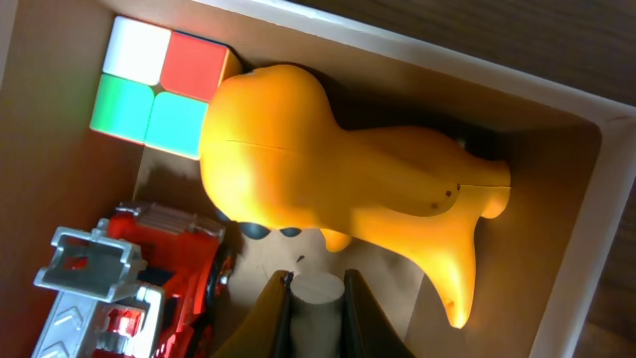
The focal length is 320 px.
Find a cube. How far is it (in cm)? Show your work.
Pixel: (173, 133)
Edges: (170, 152), (184, 98)
Size in the image = sqrt((184 - 170)^2 + (152 - 98)^2) = 56 px
Physical size ≈ 2.3 cm
Distance from the camera = focal length * physical size / size in the image = 320 * 2.3 / 56 = 13.1 cm
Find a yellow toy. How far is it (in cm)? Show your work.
Pixel: (385, 185)
Edges: (206, 118), (472, 241)
Size in the image = sqrt((472 - 206)^2 + (241 - 118)^2) = 293 px
Physical size ≈ 11.8 cm
Distance from the camera = focal length * physical size / size in the image = 320 * 11.8 / 293 = 12.9 cm
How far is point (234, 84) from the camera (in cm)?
12.4
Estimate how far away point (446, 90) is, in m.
0.113
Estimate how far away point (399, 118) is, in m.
0.180
